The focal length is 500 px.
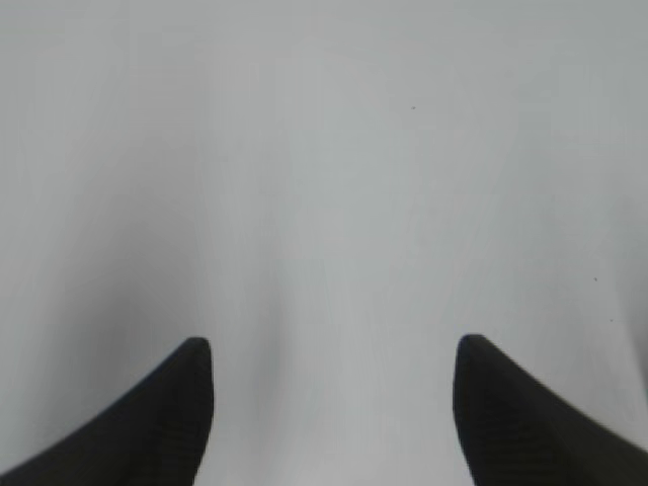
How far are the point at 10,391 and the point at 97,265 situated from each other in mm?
62

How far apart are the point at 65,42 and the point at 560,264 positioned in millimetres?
296

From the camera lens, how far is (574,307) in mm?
260

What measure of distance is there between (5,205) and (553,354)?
0.908 feet

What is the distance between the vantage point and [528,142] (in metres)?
0.29

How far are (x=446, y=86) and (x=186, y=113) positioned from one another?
0.498 feet

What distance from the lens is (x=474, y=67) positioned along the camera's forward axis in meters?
0.31

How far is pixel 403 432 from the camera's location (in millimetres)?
224

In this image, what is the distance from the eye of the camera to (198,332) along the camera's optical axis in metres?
0.23

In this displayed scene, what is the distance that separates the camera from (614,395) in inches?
9.64

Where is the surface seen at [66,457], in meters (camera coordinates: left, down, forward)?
(0.037, 0.032, 0.071)

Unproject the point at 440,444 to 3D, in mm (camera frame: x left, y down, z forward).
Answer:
(-51, 97, 225)

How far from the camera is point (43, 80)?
26.6 centimetres

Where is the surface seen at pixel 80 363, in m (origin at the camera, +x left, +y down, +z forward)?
(0.108, 0.059, 0.219)

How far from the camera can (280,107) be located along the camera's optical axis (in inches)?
10.98

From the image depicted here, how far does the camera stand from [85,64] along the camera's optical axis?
273 mm

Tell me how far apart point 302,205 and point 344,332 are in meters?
0.07

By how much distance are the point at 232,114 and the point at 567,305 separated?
0.20 meters
